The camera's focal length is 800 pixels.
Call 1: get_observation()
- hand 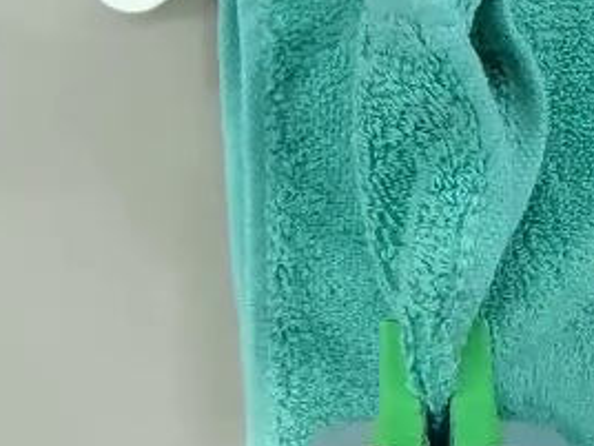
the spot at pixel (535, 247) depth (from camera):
16.0cm
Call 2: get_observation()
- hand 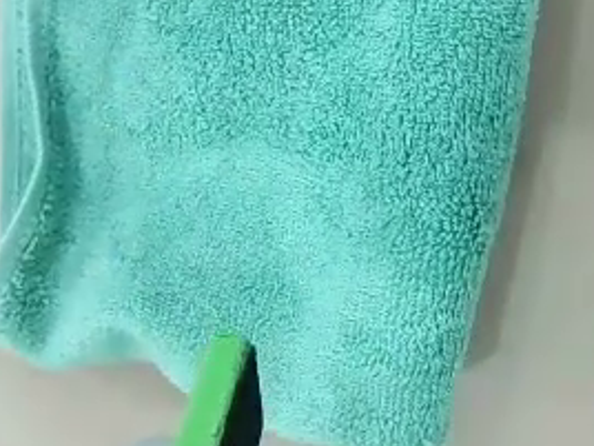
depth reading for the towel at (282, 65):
19.8cm
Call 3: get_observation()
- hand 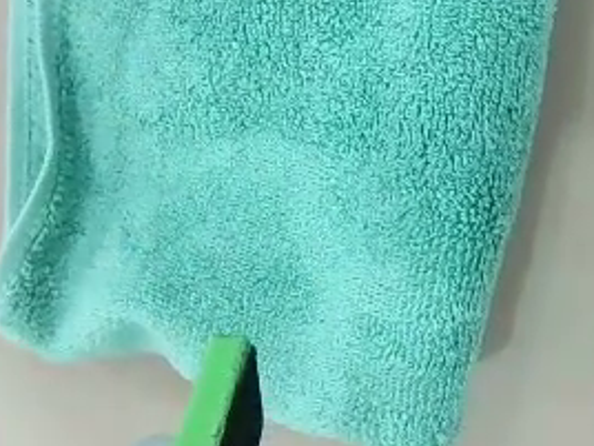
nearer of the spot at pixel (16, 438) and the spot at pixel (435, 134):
The spot at pixel (435, 134)
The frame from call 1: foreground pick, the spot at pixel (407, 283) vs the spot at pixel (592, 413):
The spot at pixel (407, 283)
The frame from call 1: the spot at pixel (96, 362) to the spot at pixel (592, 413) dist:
14.0cm
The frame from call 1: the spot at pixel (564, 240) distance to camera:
15.8cm
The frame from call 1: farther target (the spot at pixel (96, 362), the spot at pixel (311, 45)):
The spot at pixel (96, 362)
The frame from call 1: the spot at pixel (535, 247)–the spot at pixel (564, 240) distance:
0.6cm
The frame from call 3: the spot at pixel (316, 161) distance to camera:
20.3cm
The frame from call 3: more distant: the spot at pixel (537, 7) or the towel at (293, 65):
The towel at (293, 65)
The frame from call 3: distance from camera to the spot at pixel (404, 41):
18.2cm
